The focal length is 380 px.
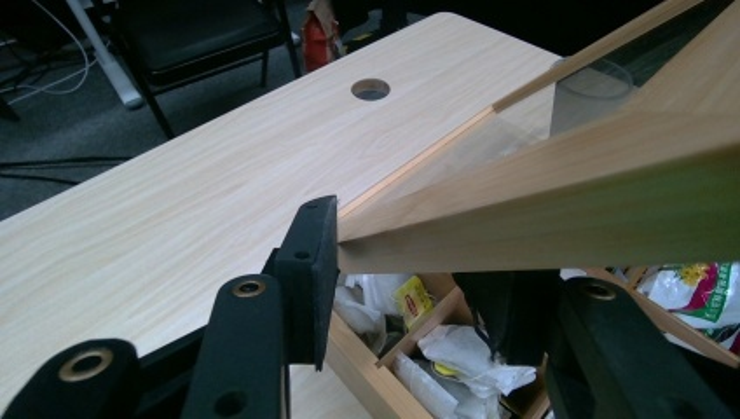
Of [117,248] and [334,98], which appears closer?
[117,248]

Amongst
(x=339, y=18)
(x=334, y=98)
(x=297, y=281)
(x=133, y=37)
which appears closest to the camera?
(x=297, y=281)

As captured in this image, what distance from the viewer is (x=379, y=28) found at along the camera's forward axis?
1.670 m

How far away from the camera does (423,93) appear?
0.477m

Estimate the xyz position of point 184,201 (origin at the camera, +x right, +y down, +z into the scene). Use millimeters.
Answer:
(-179, -7, 367)

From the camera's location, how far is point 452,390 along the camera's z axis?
19.7cm

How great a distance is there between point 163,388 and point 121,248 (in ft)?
1.082

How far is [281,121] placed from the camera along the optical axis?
0.445m

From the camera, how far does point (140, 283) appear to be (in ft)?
1.020

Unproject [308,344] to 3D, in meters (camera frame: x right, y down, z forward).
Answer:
(-0.013, 0.029, 0.079)

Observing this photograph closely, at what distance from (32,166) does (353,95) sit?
1.406m

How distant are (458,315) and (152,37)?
1.121 metres

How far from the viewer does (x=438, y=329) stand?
22.9 centimetres

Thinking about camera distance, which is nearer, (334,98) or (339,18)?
(334,98)

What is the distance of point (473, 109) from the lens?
1.492 feet

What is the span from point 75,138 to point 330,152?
1.445 meters

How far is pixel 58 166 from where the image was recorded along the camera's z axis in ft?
4.259
